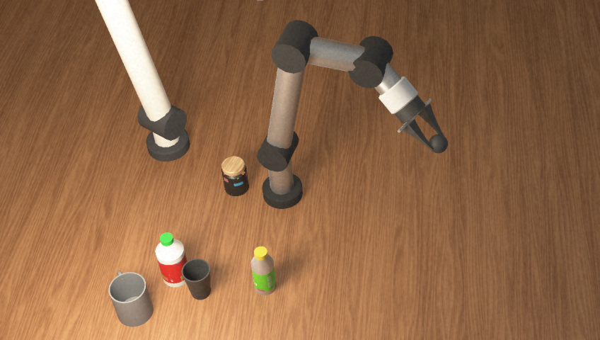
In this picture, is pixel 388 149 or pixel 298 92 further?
pixel 388 149

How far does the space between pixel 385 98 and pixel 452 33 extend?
0.857m

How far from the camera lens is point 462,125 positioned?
241.7cm

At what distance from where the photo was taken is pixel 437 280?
6.802ft

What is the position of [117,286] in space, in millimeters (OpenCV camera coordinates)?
(-421, 269, 2029)

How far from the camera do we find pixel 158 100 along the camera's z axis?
224.2 cm

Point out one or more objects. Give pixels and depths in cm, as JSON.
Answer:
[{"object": "jar", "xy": [235, 176], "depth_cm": 222.9}]

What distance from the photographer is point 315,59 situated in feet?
6.178

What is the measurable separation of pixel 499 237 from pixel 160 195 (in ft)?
2.866

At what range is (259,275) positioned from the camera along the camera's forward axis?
2015 mm

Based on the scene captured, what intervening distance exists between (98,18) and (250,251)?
1.103 metres

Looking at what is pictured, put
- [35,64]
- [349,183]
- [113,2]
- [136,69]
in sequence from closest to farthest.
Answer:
[113,2], [136,69], [349,183], [35,64]

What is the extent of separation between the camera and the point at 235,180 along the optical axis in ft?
7.338

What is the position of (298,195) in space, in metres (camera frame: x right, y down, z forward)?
(-0.005, 0.064, 2.237)

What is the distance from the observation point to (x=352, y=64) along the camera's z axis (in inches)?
74.83

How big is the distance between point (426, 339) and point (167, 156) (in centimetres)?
86.2

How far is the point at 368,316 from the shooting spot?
2016 mm

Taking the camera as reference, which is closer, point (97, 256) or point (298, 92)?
point (298, 92)
